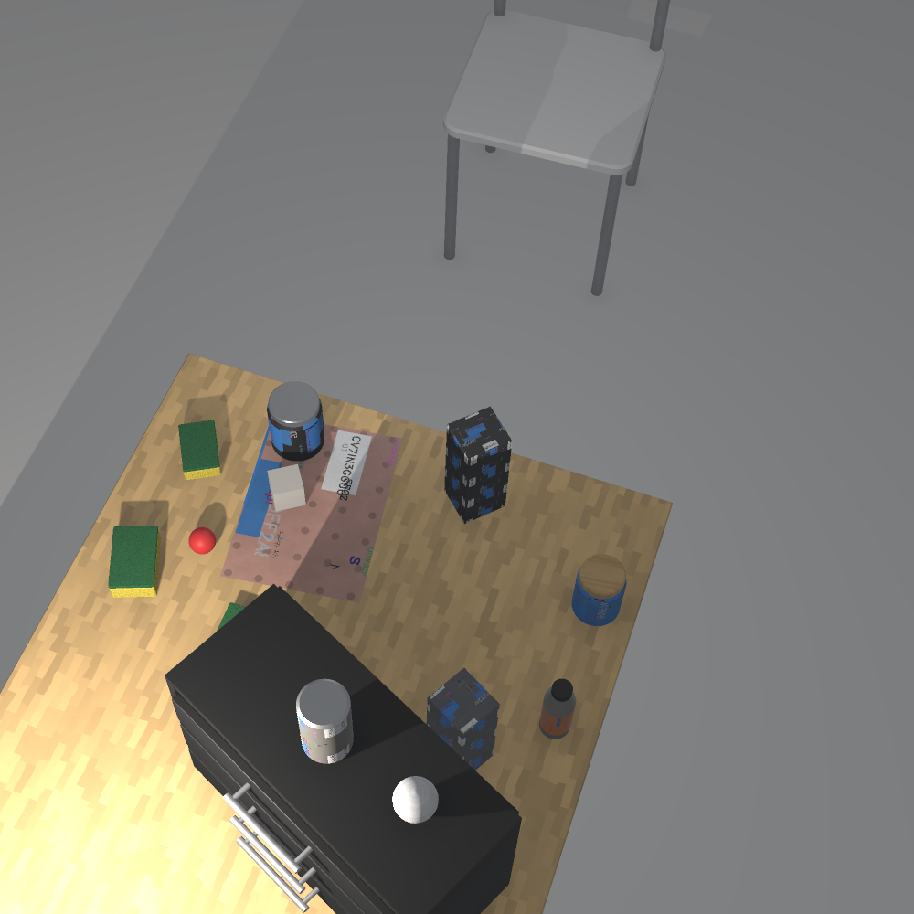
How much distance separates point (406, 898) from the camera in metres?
1.820

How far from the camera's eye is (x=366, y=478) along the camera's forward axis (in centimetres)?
246.3

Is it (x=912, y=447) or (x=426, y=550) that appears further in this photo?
(x=912, y=447)

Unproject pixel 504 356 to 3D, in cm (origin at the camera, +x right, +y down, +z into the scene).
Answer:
(11.3, -24.0, 361.0)

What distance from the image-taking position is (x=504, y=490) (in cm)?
239.5

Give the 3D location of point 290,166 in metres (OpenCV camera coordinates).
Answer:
(-0.434, -0.755, 3.917)

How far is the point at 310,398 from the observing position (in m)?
2.405

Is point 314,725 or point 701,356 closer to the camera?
point 314,725

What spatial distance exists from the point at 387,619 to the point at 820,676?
4.086 ft

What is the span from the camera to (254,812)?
2.016 metres

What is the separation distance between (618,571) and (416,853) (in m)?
0.596

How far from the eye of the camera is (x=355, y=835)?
185.9 centimetres

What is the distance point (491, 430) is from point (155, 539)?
1.813ft

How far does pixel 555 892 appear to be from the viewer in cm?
292.8

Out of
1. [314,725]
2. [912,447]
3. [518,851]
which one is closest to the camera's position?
[314,725]

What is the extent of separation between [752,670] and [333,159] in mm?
1723

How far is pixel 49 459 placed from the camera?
342.2cm
